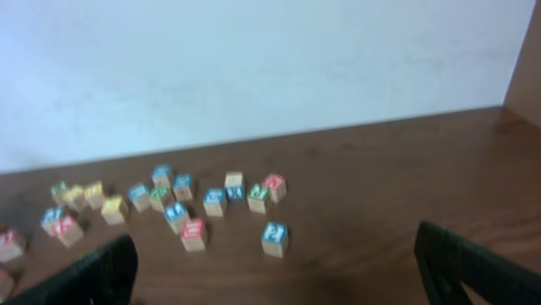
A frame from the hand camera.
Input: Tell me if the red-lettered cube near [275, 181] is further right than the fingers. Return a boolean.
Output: true
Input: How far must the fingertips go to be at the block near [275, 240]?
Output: 29.2 cm
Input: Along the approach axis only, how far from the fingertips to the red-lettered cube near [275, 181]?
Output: 33.4 cm
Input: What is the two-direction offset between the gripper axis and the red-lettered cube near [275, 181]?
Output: right: 1.0 cm, down: 17.1 cm
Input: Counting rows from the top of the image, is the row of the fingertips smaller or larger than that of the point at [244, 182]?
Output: larger
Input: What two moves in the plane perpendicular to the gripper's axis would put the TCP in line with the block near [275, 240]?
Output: right: 0.8 cm, down: 19.4 cm
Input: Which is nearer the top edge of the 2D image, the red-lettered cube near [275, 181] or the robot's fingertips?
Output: the red-lettered cube near [275, 181]
